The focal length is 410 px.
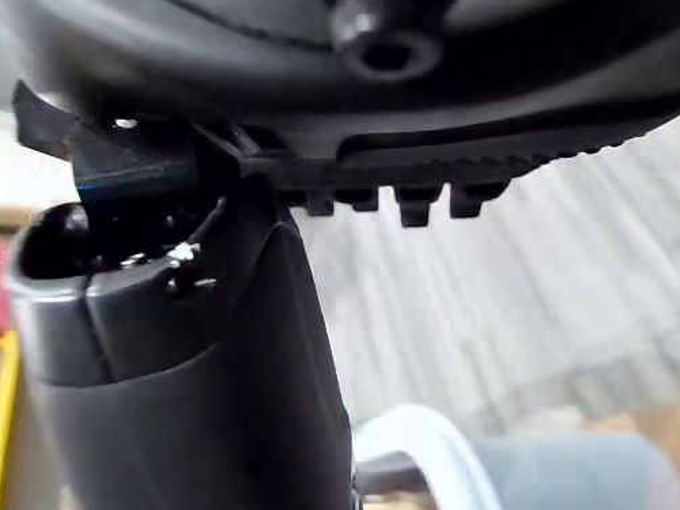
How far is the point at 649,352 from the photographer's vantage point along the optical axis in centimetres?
62.7

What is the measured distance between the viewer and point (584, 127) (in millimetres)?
66

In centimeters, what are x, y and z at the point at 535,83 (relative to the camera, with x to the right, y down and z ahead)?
(2.6, -2.3, 5.5)

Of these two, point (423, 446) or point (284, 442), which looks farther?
point (423, 446)

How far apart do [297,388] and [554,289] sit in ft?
2.678

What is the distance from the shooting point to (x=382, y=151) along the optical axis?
6.9 cm

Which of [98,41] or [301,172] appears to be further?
[301,172]

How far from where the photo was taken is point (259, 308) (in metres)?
0.063

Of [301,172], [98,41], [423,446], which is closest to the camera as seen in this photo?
[98,41]

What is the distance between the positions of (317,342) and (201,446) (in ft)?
0.089

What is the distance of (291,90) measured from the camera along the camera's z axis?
0.179 ft

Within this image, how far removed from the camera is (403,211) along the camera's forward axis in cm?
10.1

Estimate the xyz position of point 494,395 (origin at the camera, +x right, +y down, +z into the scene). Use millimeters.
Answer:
(329, 299, 876)

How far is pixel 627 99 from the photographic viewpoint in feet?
0.199

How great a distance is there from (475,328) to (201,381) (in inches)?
36.30

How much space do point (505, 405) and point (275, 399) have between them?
91.4 cm

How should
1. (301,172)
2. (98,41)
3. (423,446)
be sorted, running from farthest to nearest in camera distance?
1. (423,446)
2. (301,172)
3. (98,41)

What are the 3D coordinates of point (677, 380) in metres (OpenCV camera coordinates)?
(0.493, 0.182, 0.593)

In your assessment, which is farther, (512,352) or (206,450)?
(512,352)

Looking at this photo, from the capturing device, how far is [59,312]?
0.163ft

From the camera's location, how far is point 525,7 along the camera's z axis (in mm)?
50

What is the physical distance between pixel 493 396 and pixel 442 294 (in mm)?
244
